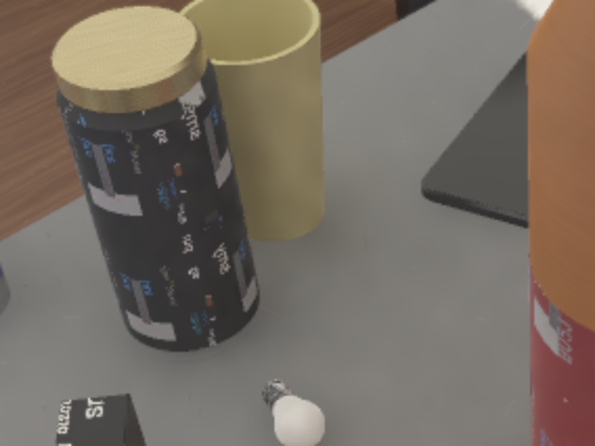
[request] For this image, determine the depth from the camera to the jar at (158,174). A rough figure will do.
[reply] 58 centimeters
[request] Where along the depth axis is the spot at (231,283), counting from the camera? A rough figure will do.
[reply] 63 centimeters
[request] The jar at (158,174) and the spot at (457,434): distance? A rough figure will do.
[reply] 17 centimeters
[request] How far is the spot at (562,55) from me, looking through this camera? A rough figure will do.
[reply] 37 centimeters
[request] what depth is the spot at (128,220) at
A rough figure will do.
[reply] 59 centimeters
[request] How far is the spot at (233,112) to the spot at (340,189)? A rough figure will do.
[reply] 11 centimeters
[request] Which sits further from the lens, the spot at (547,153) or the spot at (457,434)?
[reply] The spot at (457,434)
